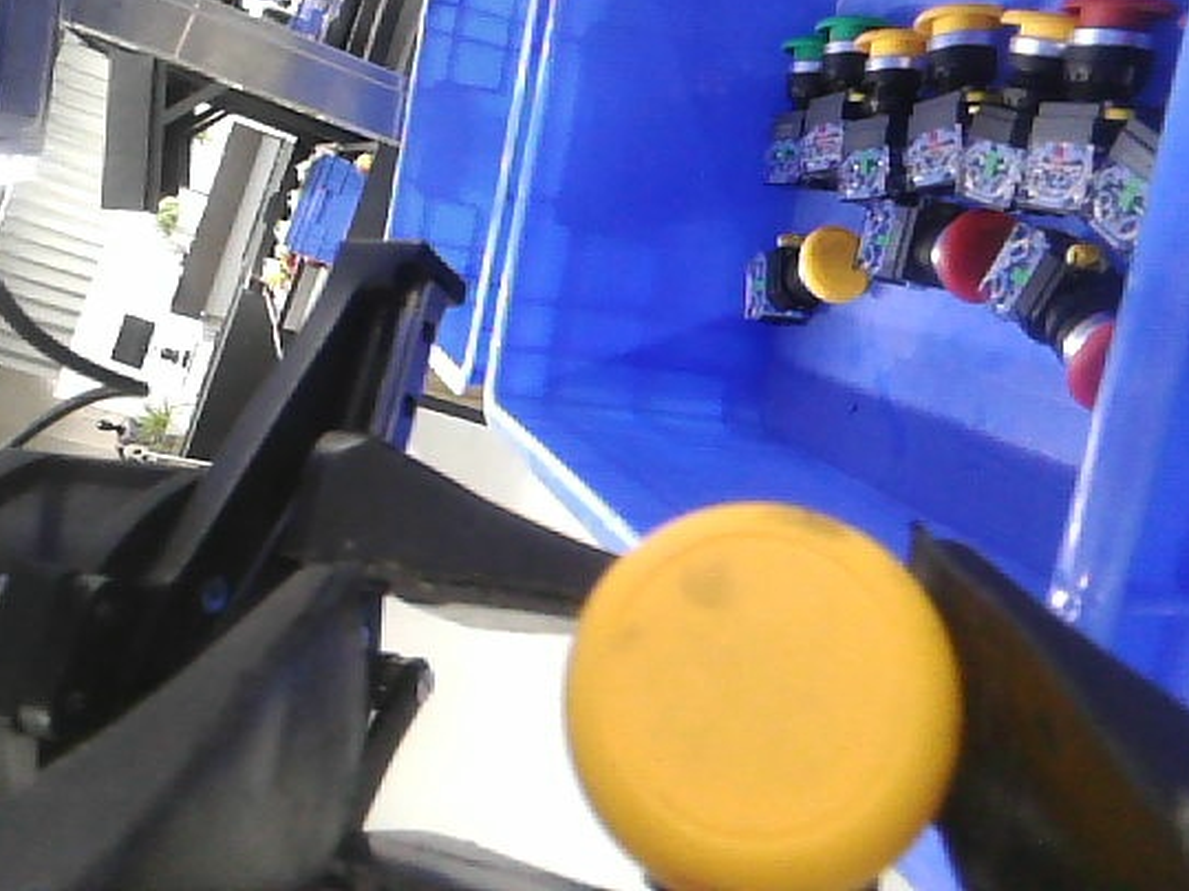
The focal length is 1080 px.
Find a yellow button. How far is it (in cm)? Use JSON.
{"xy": [759, 693], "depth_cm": 8.8}
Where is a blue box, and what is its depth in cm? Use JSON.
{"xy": [638, 230], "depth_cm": 58.3}
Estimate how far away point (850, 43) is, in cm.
51.6
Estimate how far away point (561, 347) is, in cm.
57.6
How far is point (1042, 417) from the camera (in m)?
0.408
